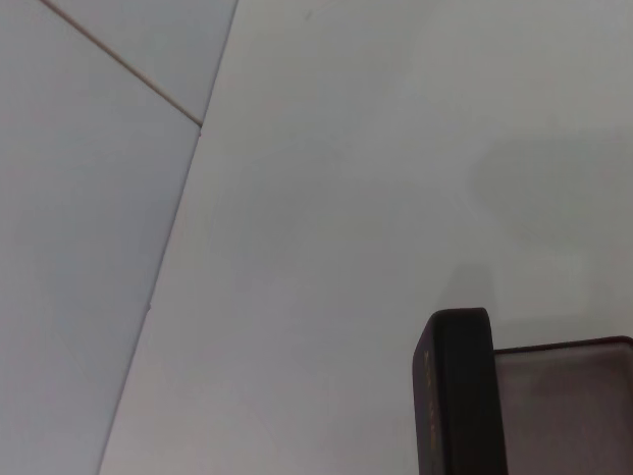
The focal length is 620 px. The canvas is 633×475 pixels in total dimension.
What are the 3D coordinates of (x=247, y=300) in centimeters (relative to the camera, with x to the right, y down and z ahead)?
(-4.2, 3.8, 37.3)

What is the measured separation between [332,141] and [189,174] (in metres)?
0.114

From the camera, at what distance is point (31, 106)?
0.340 m

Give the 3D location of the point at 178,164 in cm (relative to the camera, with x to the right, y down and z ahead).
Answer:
(-9.5, -5.0, 42.8)

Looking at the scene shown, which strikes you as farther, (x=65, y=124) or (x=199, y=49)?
(x=199, y=49)

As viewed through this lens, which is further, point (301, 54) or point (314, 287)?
point (301, 54)

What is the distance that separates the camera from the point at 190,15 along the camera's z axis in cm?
44.1

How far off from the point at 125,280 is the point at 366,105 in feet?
0.609

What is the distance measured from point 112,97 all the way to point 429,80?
19.3 cm

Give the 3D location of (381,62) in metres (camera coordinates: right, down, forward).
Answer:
(0.041, -0.110, 0.394)

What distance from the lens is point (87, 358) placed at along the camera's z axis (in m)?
0.365

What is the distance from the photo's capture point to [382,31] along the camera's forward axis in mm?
405

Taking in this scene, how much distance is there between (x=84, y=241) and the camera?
36.5 cm

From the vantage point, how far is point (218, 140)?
17.55 inches

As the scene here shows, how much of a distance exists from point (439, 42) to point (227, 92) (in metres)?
0.165

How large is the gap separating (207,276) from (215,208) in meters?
0.050

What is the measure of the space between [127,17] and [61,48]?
57 millimetres

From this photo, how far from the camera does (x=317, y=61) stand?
1.398 feet

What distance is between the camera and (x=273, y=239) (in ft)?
1.254

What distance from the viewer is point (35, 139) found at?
1.121ft
